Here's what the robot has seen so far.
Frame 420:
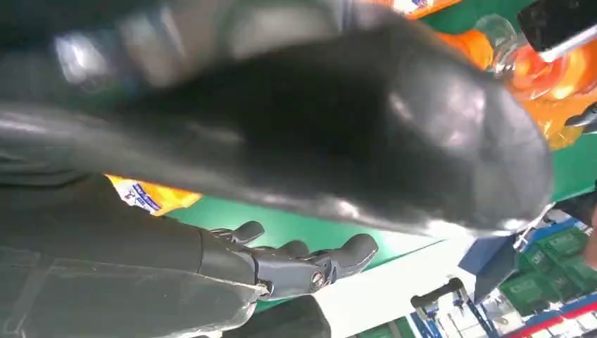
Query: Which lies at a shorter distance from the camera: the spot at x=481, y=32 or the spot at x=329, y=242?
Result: the spot at x=481, y=32
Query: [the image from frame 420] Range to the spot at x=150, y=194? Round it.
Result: approx. 13 inches
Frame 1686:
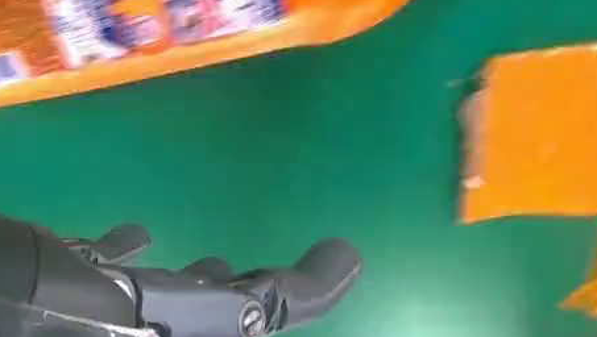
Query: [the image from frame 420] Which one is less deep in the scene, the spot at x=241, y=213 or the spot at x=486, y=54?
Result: the spot at x=486, y=54
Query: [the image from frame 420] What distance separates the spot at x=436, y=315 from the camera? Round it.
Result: approx. 44 inches
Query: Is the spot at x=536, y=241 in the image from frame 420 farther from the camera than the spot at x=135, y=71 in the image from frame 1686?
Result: yes
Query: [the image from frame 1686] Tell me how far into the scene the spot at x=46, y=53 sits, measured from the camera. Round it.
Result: approx. 9 inches
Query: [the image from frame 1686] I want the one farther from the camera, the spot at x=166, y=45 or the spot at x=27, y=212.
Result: the spot at x=27, y=212
